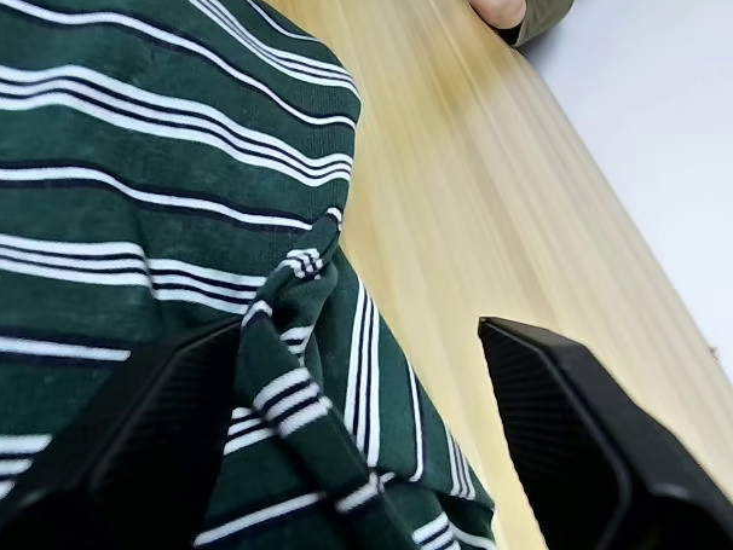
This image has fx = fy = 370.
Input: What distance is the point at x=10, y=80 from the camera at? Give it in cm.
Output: 9.2 cm or so.
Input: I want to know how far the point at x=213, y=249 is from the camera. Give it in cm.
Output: The camera is 10.9 cm from the point at x=213, y=249.
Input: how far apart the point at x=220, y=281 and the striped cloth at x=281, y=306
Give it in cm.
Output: It comes to 2.0 cm.
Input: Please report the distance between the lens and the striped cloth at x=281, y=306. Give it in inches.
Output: The camera is 4.0 in from the striped cloth at x=281, y=306.
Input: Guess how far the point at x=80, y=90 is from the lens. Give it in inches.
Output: Estimated at 3.9 in.
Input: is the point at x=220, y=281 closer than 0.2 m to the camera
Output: Yep
